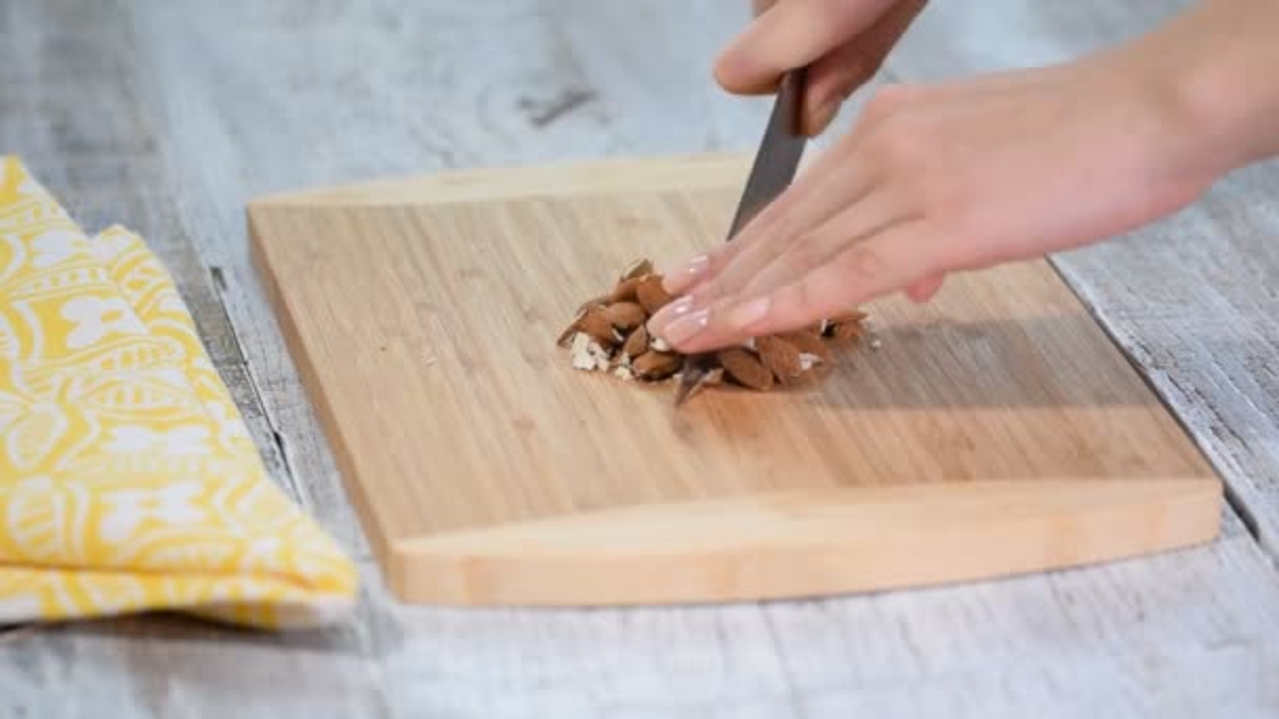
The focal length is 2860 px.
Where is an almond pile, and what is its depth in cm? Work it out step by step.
Pixel: (657, 360)
Endpoints: (566, 329), (857, 339)
Size in the image = sqrt((857 - 566)**2 + (339 - 329)**2) = 291 px
Physical size ~ 8.5 cm
Distance from the camera = focal length * physical size / size in the image = 2860 * 8.5 / 291 = 83.5 cm
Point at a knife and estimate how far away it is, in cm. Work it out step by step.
Pixel: (760, 190)
Endpoints: (680, 404), (802, 68)
Size in the image = sqrt((802 - 680)**2 + (404 - 68)**2) = 357 px
Physical size ~ 11.0 cm
Distance from the camera = focal length * physical size / size in the image = 2860 * 11.0 / 357 = 88.1 cm
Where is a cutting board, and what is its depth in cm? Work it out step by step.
Pixel: (720, 467)
Endpoints: (291, 341), (1216, 501)
Size in the image = sqrt((1216 - 291)**2 + (501 - 341)**2) = 939 px
Physical size ~ 26.8 cm
Distance from the camera = focal length * physical size / size in the image = 2860 * 26.8 / 939 = 81.6 cm
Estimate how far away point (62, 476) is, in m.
0.766
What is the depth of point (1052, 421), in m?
0.825
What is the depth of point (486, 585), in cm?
76.1
